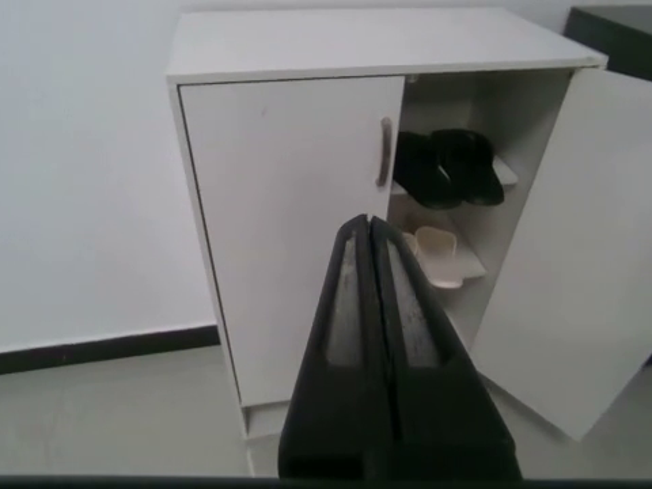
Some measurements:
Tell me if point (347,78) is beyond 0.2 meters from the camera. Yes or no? Yes.
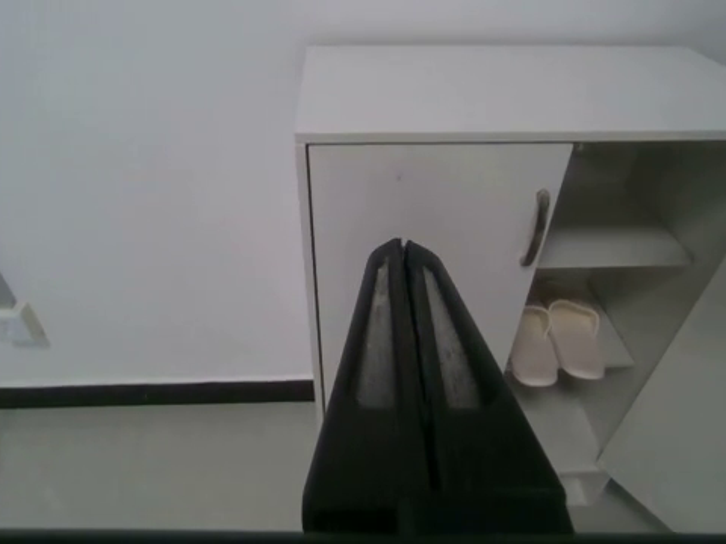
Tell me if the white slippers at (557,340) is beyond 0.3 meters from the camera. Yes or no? Yes.
